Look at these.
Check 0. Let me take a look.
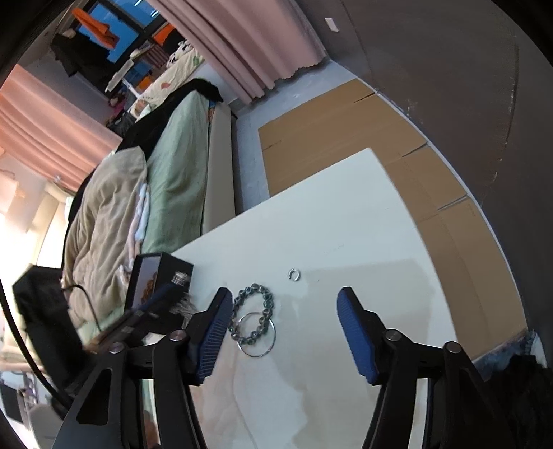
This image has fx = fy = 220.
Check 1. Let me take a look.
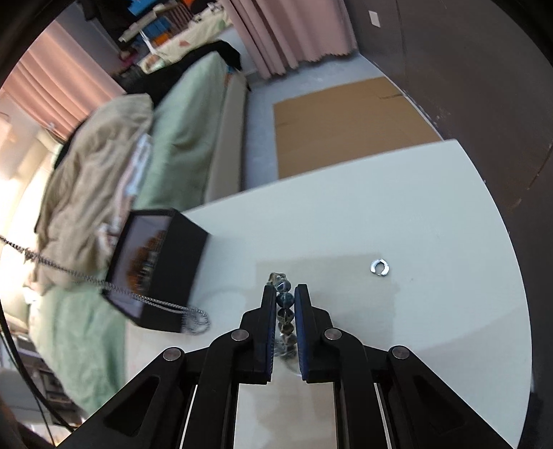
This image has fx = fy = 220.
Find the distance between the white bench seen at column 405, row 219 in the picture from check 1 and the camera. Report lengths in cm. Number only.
16.4
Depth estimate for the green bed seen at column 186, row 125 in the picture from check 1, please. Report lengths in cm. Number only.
53.7
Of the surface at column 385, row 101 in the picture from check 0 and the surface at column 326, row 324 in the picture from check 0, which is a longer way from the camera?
surface at column 385, row 101 in the picture from check 0
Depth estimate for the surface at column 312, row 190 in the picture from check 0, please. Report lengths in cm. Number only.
25.7
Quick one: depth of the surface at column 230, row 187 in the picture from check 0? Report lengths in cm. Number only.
92.0
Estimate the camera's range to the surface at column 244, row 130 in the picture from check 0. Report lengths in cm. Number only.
136.3
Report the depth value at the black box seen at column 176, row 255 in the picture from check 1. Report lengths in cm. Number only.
20.2
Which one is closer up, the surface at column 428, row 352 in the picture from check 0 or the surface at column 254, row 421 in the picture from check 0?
surface at column 428, row 352 in the picture from check 0
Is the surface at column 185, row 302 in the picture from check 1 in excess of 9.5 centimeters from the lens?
Yep
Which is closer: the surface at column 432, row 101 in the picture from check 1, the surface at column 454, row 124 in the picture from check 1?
surface at column 454, row 124 in the picture from check 1
